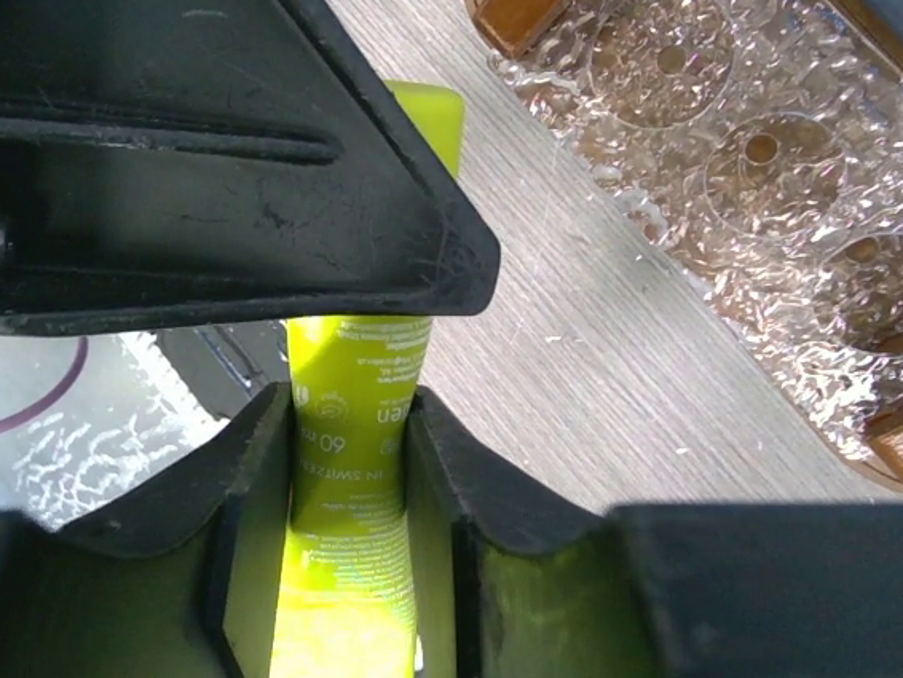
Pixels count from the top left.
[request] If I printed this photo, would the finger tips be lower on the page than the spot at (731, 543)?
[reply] no
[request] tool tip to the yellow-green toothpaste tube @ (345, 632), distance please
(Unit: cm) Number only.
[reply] 4.8
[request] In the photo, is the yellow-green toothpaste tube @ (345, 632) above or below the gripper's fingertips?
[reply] below
